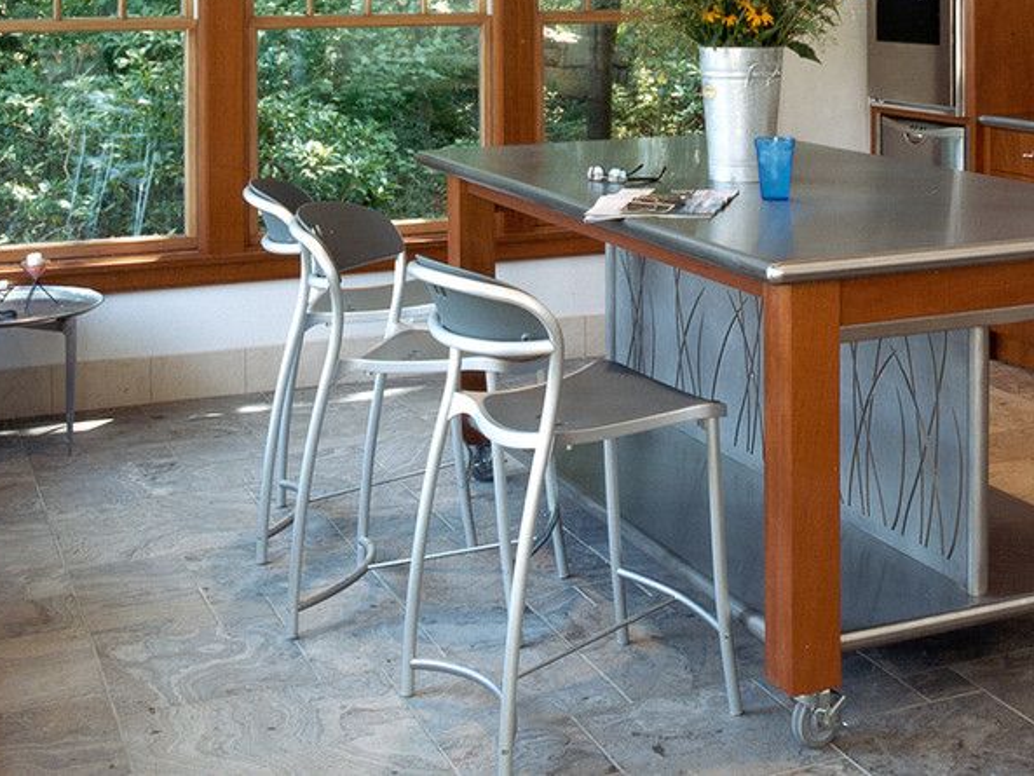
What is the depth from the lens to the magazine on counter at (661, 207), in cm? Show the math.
Edge pixels: (590, 206), (733, 201)
True span across the view: about 32.7 cm
Span in the image = sqrt((733 - 590)^2 + (206 - 201)^2) = 143 px
Focal length: about 1800 px
Distance = focal length * true span / span in the image = 1800 * 32.7 / 143 = 411.6 cm
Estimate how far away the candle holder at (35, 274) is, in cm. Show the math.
Edge pixels: (30, 251), (33, 311)
True span across the view: about 19.7 cm
Span in the image = sqrt((33 - 30)^2 + (311 - 251)^2) = 60 px
Distance = focal length * true span / span in the image = 1800 * 19.7 / 60 = 591.0 cm
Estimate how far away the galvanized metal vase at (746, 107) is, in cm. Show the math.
Edge pixels: (741, 46), (741, 184)
True span across the view: about 34.9 cm
Span in the image = 184 - 46 = 138 px
Distance = focal length * true span / span in the image = 1800 * 34.9 / 138 = 455.2 cm
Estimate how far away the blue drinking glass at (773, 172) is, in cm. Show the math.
Edge pixels: (776, 135), (776, 202)
True span across the view: about 15.8 cm
Span in the image = 202 - 135 = 67 px
Distance = focal length * true span / span in the image = 1800 * 15.8 / 67 = 424.5 cm
